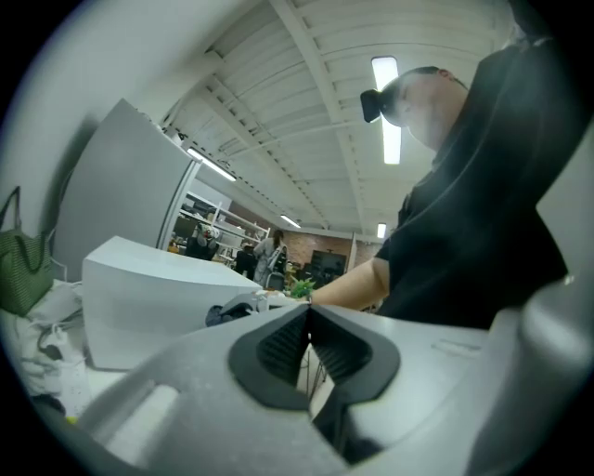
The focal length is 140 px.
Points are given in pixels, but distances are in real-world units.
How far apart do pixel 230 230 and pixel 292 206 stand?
196.6cm

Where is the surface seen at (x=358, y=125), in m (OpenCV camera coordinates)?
(0.732, -1.420, 1.452)

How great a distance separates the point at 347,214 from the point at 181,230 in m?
4.064

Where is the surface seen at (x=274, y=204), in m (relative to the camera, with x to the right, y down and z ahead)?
(-0.888, -1.027, 4.447)

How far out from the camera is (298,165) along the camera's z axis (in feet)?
8.538

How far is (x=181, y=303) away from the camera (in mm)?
239

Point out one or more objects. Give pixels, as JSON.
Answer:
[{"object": "white box", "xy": [148, 293]}]

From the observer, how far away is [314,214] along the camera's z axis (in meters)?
4.131

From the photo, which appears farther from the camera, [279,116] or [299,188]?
[299,188]

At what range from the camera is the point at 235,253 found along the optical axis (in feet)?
10.935

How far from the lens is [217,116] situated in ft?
4.869

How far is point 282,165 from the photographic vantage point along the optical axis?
8.936ft

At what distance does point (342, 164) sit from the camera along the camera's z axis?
88.12 inches

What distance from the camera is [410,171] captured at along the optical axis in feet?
5.962

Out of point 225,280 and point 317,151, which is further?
point 317,151

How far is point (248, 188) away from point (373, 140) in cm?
328.1

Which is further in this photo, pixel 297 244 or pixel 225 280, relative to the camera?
pixel 297 244

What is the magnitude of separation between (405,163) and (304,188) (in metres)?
2.216
